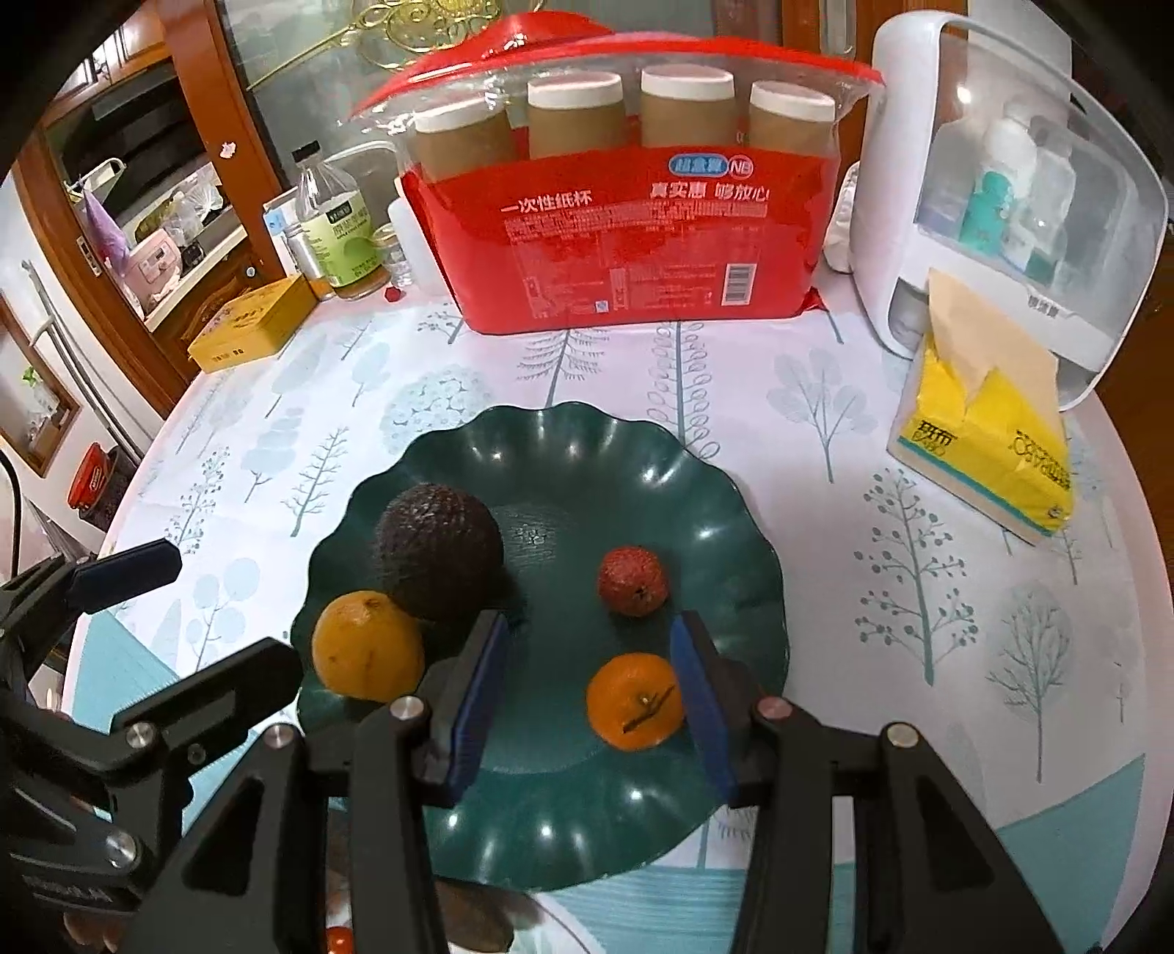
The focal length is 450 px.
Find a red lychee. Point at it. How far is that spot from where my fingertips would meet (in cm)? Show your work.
Where the fingertips would meet: at (592, 628), depth ≈ 12.9 cm
Red lychee: at (633, 580), depth ≈ 18.6 cm
Ahead = object depth - fingertip depth = 18.6 - 12.9 = 5.7 cm
Right of the fingertips ≈ 1.8 cm
Down from the fingertips ≈ -0.5 cm
Total distance = sqrt(ahead^2 + right^2 + down^2) = sqrt(5.7^2 + 1.8^2 + (-0.5)^2) = 6.0 cm
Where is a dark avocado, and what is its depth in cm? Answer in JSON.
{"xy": [439, 551], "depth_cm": 17.5}
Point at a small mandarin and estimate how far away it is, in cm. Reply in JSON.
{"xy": [635, 701], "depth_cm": 15.4}
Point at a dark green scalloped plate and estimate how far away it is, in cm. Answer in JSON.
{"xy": [588, 823], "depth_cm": 15.1}
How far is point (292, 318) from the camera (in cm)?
40.6
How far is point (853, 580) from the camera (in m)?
0.20
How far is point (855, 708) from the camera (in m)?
0.17
